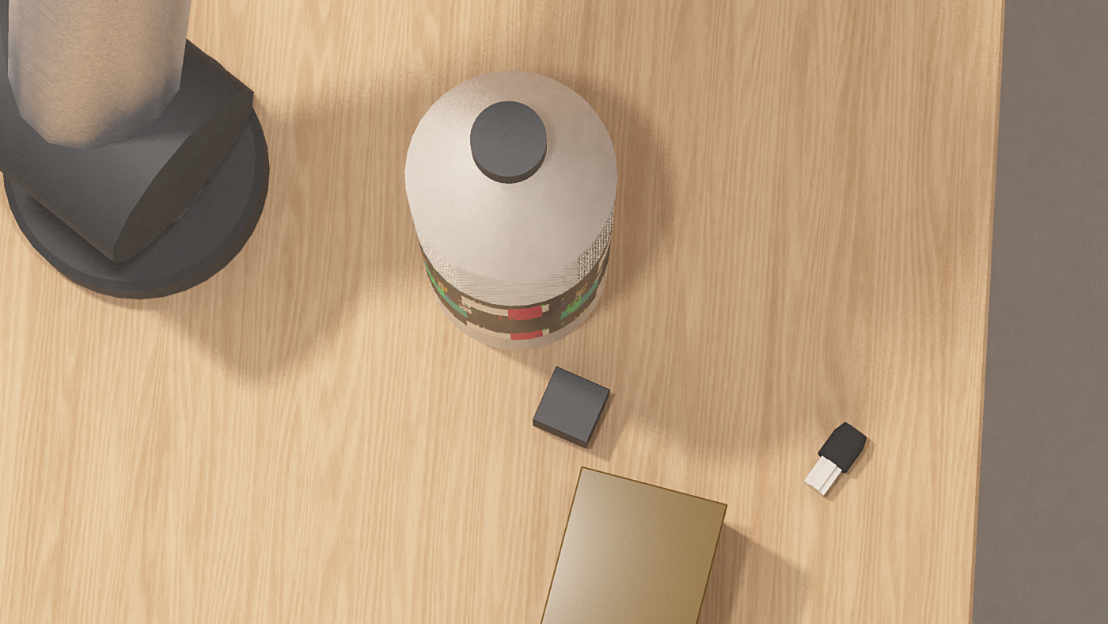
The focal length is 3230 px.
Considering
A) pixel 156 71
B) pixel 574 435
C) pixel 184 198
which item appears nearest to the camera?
pixel 156 71

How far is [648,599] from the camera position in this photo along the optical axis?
1.451 metres

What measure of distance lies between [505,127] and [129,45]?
0.151m

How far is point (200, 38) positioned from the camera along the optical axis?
1582mm

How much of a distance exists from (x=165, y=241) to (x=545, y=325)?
7.51 inches

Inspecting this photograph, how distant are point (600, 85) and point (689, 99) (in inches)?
1.74

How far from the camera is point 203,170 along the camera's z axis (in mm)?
1427

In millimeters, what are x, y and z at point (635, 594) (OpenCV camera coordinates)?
(36, 127, 1451)

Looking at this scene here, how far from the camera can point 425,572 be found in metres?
1.547

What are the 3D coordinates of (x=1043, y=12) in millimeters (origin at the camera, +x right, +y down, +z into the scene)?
(345, -211, 2274)

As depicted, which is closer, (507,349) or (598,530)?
(598,530)

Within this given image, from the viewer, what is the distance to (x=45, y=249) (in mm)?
1534

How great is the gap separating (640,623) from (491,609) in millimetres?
117

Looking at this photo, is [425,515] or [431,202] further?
[425,515]

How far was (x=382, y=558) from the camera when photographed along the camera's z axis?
154.8 centimetres

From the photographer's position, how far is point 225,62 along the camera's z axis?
1581mm

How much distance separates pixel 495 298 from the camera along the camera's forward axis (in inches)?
54.77
